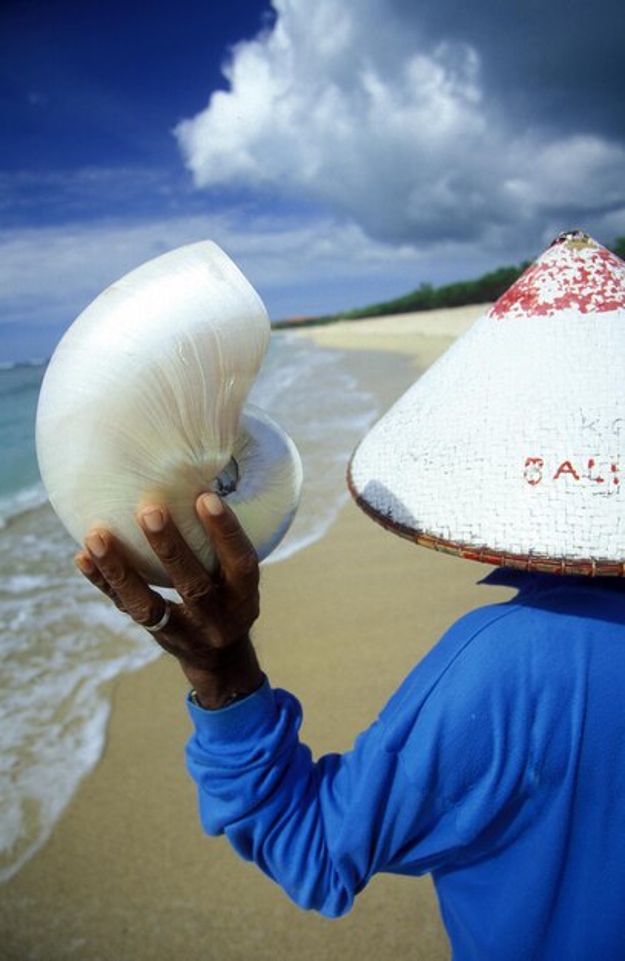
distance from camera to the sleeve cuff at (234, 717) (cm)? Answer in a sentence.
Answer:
The estimated depth of the sleeve cuff at (234, 717) from the camera is 49.7 cm.
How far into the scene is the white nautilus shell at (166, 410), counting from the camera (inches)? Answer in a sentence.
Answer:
The range from the camera to the white nautilus shell at (166, 410) is 18.2 in.
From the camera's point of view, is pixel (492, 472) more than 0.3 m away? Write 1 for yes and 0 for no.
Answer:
1
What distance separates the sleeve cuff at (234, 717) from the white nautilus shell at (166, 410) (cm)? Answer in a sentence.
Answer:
The actual distance between the sleeve cuff at (234, 717) and the white nautilus shell at (166, 410) is close to 21.0 cm.
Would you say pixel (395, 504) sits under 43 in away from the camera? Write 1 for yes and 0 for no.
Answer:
1
